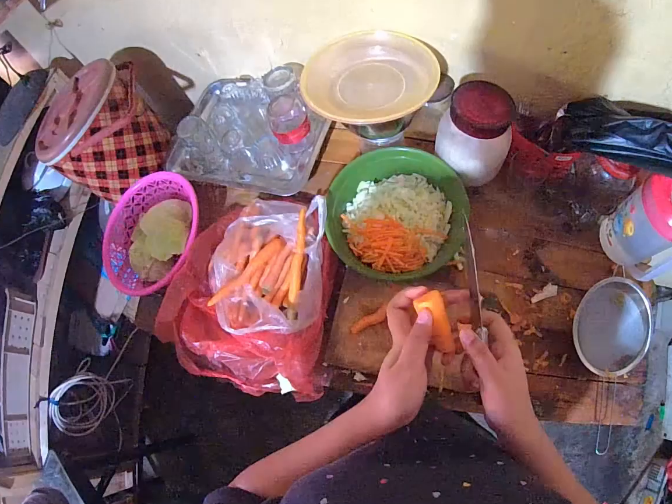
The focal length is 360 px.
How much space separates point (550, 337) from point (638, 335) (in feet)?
0.579

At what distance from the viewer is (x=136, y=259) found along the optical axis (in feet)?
2.212

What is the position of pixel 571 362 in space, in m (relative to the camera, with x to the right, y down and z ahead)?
(0.420, 0.200, 0.526)

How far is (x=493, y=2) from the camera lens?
16.66 inches

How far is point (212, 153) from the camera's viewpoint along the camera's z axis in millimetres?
749

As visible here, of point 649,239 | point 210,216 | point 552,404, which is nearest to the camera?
point 649,239

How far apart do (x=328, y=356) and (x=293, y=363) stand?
0.204ft

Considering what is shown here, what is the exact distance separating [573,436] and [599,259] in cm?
93.9

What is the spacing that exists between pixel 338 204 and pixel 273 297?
0.660ft

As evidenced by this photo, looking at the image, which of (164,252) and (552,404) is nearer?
(552,404)

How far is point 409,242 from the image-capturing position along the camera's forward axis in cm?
58.5

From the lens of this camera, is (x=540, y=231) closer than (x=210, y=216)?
Yes

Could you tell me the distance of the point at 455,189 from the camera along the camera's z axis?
0.592 m

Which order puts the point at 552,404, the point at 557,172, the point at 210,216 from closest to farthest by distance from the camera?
the point at 552,404 < the point at 557,172 < the point at 210,216

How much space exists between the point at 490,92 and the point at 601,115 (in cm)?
19.7

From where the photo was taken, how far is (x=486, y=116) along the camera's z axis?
0.488 meters

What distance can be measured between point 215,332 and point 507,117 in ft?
2.129

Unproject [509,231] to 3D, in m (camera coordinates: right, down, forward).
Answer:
(0.322, -0.043, 0.616)

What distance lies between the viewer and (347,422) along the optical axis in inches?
12.79

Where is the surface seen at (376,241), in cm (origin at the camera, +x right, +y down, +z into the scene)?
(6.6, -1.7, 59.2)

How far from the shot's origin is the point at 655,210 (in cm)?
37.6

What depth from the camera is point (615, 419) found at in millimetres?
481

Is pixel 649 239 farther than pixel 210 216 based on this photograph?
No
